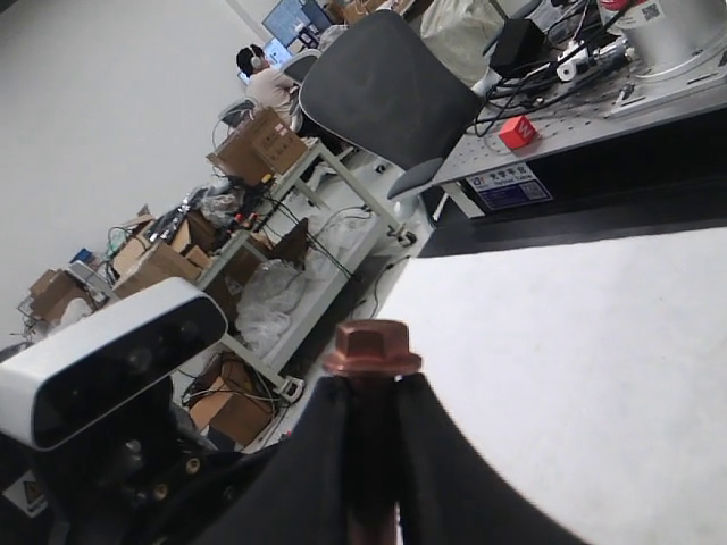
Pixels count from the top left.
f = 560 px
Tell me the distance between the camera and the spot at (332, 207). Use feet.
9.8 ft

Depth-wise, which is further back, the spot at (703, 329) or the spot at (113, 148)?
the spot at (113, 148)

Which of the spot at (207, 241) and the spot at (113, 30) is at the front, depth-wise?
the spot at (207, 241)

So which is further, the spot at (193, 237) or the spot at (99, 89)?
the spot at (99, 89)

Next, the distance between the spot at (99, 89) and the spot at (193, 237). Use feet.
5.6 ft

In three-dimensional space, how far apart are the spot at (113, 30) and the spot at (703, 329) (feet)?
12.0 ft

